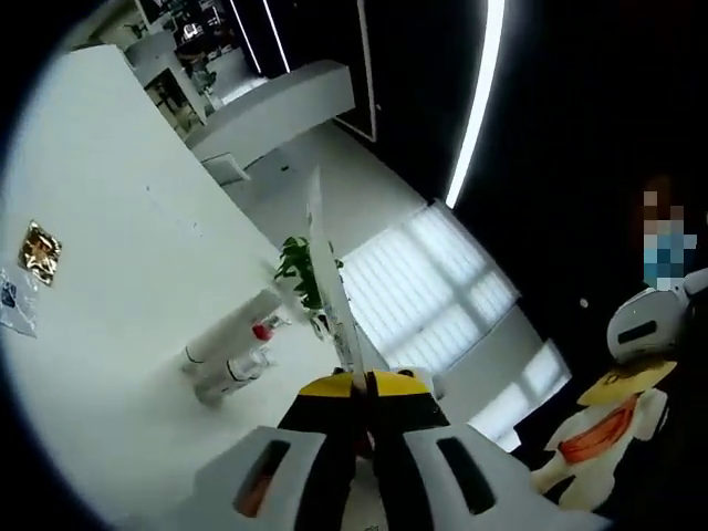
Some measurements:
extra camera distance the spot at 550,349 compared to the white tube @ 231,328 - 1.84m
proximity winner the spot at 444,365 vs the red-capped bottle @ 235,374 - The red-capped bottle @ 235,374
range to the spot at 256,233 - 1.31m
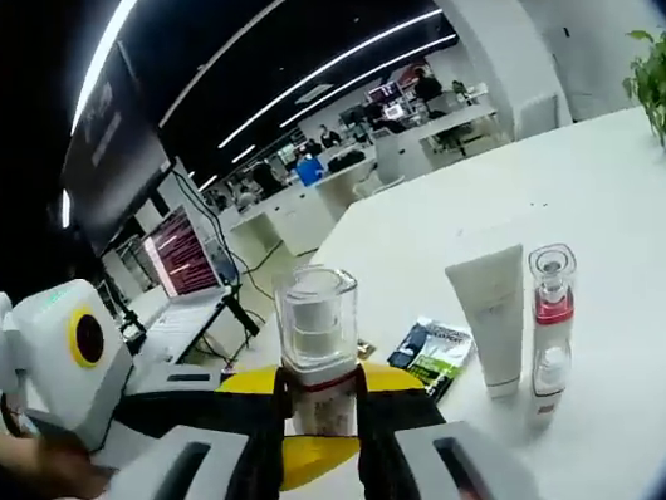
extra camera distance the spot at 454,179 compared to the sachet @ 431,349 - 0.52m
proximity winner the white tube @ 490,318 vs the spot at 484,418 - The white tube @ 490,318
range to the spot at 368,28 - 3.17m
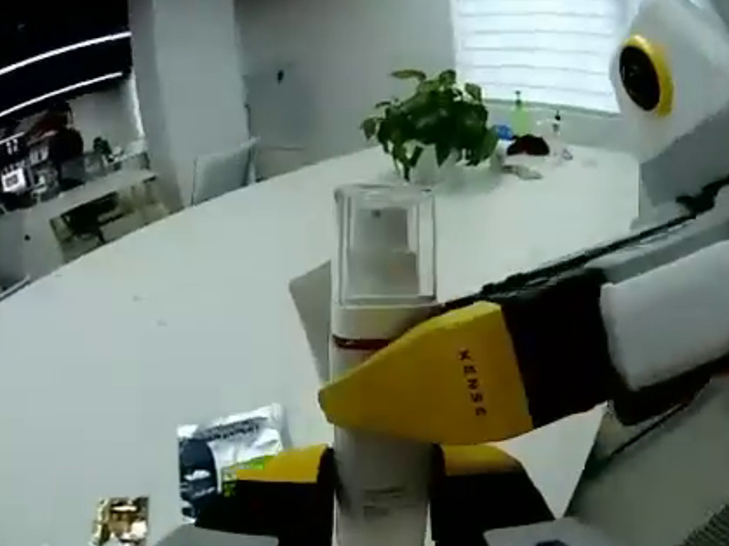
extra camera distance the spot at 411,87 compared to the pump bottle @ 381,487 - 2.36m
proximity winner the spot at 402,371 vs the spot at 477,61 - The spot at 402,371
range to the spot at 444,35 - 2.12m
